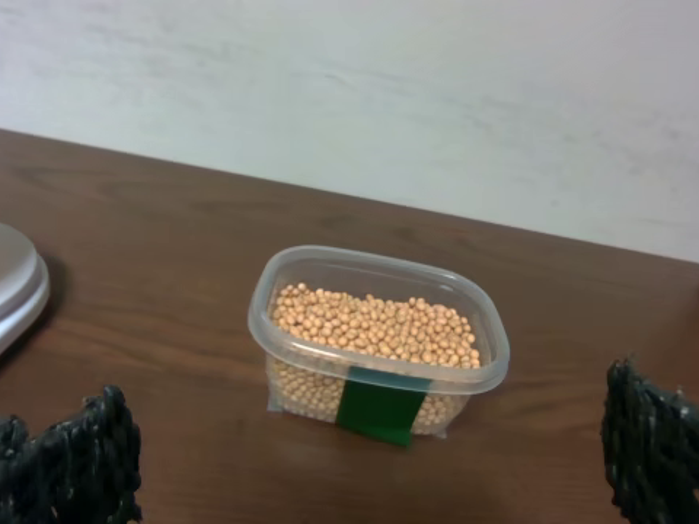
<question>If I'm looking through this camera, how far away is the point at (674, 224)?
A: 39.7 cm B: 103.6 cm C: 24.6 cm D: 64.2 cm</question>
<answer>D</answer>
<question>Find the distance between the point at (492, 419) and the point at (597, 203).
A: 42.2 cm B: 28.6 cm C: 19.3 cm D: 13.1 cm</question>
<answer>A</answer>
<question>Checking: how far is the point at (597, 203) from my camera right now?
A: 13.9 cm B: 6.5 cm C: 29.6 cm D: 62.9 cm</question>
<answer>D</answer>
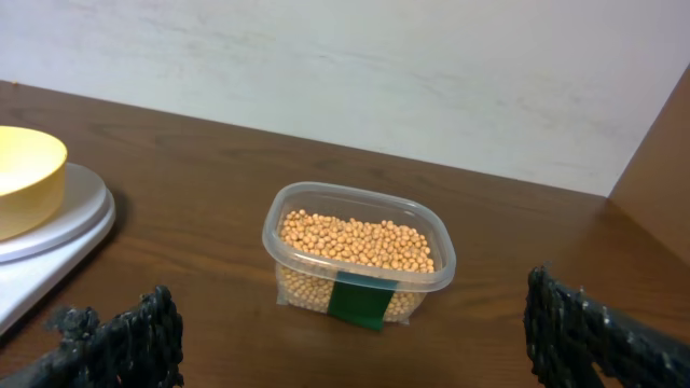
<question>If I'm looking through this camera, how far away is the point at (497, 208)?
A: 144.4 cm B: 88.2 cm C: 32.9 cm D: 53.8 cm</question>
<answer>D</answer>
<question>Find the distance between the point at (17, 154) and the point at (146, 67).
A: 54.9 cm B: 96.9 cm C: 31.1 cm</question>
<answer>C</answer>
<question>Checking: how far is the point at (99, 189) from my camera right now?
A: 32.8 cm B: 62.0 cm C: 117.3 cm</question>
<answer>A</answer>
